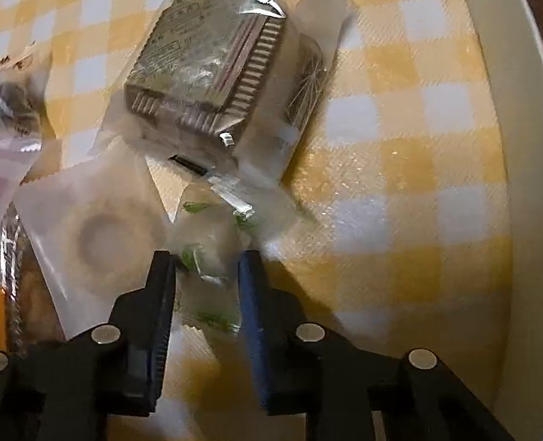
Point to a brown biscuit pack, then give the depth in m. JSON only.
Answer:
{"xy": [212, 66], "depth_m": 0.111}

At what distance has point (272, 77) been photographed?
0.362 ft

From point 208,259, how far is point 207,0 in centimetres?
9.0

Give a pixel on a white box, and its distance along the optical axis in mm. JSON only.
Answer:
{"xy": [508, 108], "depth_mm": 110}

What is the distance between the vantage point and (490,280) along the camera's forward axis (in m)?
0.121

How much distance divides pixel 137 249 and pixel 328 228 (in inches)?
2.78

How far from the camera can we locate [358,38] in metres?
0.129

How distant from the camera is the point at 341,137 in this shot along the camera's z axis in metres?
0.132

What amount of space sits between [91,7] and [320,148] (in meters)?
0.139

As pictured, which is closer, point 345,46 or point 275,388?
point 275,388

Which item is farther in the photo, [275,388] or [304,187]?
[304,187]

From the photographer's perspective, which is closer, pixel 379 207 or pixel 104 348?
pixel 104 348

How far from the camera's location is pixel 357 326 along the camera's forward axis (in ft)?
0.431

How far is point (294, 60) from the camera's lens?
0.116 meters

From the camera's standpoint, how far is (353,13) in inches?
5.07

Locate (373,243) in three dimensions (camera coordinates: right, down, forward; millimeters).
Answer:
(36, 9, 129)

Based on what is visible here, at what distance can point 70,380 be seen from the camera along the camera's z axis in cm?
6.2

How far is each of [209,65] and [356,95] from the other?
5.5cm

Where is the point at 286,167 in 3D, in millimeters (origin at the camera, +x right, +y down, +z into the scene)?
(6, -19, 133)

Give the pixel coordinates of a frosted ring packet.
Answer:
(103, 235)
